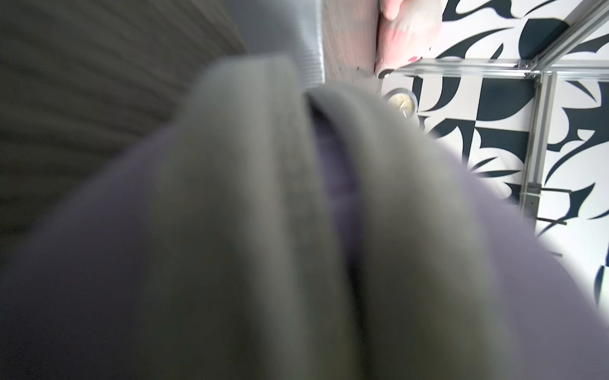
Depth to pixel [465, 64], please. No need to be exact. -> 65 cm.
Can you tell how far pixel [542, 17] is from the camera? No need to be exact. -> 48 cm.
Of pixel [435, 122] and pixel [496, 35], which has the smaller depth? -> Pixel [496, 35].
